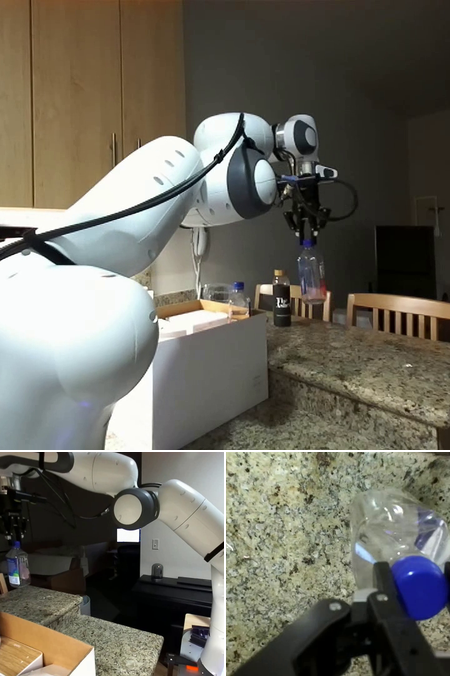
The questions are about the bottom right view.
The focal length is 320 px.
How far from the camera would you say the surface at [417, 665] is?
About 3.3 in from the camera.
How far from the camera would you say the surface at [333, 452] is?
About 18.1 in from the camera.
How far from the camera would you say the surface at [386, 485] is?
About 18.6 in from the camera.
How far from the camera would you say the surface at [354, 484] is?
About 18.7 in from the camera.
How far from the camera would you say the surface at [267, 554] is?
About 20.9 in from the camera.
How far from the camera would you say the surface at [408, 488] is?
About 18.6 in from the camera.
